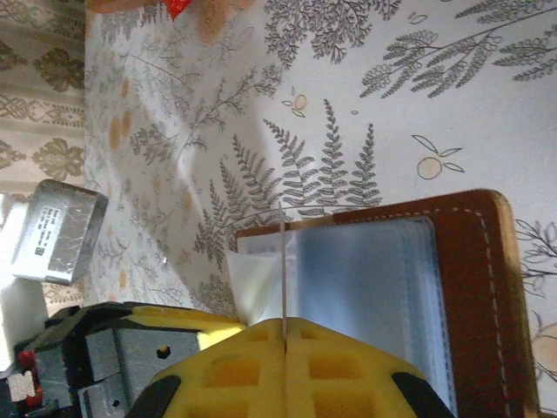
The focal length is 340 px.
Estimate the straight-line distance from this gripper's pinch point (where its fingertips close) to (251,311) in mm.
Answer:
54

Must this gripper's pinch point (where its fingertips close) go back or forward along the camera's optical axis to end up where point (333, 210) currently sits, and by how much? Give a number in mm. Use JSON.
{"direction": "forward", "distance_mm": 57}

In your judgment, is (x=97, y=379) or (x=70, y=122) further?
(x=70, y=122)

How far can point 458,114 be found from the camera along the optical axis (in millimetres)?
111

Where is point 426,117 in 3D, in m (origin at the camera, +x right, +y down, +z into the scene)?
(0.051, -0.032, 0.120)

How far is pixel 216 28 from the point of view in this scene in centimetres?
22.3

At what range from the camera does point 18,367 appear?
0.427ft

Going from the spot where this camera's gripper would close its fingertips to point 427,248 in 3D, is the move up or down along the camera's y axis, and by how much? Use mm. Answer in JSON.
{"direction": "up", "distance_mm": 25}

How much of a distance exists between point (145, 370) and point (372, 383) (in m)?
0.12

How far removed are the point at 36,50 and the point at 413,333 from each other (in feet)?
2.13

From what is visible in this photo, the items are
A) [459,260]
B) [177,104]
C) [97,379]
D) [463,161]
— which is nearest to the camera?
[459,260]

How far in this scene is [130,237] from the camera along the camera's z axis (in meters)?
0.34

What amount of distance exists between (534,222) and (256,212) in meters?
0.13

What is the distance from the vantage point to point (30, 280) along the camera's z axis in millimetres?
153

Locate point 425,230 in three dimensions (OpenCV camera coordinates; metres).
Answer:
(0.040, 0.006, 0.094)

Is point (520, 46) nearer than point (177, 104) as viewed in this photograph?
Yes

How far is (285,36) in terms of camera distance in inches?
6.86

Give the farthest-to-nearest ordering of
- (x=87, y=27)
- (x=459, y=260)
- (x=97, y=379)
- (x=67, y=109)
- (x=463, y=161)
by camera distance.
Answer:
(x=67, y=109)
(x=87, y=27)
(x=97, y=379)
(x=463, y=161)
(x=459, y=260)

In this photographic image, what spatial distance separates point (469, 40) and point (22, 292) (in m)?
0.20

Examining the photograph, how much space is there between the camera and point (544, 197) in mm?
95

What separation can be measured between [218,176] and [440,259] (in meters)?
0.16

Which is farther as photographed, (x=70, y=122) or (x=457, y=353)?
(x=70, y=122)

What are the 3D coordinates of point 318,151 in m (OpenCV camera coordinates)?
(0.017, -0.026, 0.157)

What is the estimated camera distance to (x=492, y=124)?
0.342 ft

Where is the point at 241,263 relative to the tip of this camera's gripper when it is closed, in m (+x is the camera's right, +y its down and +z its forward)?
(-0.018, -0.013, 0.049)

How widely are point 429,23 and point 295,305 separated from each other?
0.11 meters

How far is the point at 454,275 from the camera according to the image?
3.56 inches
